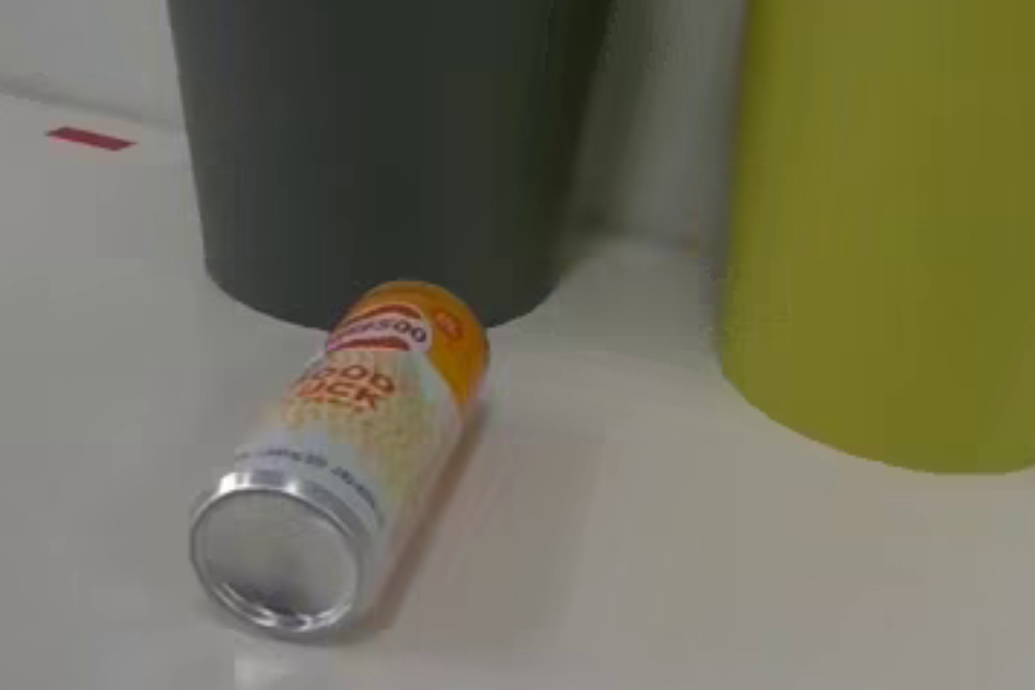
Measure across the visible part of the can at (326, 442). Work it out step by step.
Physical size ≈ 5.0 cm
Edges: (275, 404), (419, 511)
Apparent size = √((419 - 275)² + (511 - 404)²) = 179 px
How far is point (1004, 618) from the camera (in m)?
0.36
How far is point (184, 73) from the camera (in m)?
0.44
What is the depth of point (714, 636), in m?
0.33
